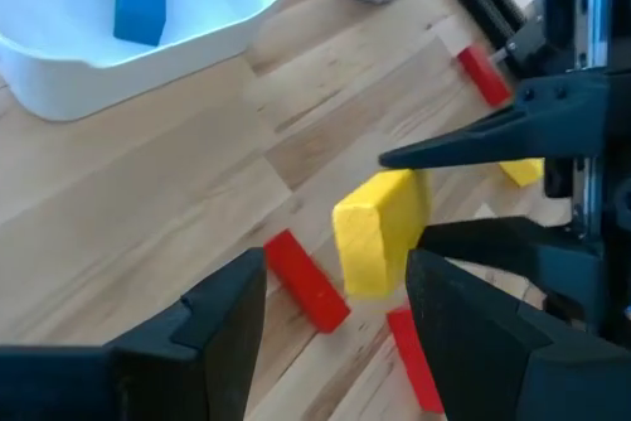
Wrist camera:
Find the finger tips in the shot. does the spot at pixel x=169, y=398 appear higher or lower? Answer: Lower.
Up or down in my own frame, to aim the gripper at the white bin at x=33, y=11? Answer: Up.
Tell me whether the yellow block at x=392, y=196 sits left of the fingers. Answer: No.
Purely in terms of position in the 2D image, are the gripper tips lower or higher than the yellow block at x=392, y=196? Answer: Lower.
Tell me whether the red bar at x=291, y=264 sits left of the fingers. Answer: Yes.
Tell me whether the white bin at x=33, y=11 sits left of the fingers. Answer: Yes.
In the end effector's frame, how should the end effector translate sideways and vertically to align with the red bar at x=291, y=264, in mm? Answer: Left by 21 millimetres and down by 84 millimetres.
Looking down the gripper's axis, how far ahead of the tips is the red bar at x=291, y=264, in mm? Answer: Around 154 millimetres.
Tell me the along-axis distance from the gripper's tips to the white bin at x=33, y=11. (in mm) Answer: Around 194 millimetres.
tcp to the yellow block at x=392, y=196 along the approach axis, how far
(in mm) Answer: Around 34 millimetres.
